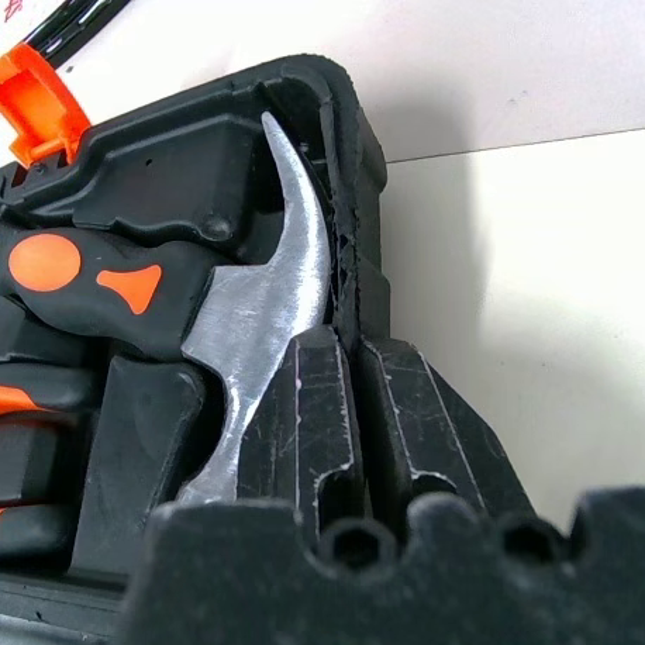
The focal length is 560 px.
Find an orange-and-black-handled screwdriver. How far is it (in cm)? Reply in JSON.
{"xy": [88, 282], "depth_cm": 14.4}
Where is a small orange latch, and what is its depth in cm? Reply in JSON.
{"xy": [20, 83], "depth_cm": 17.4}
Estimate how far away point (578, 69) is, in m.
0.14
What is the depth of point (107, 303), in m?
0.14
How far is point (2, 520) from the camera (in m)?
0.13
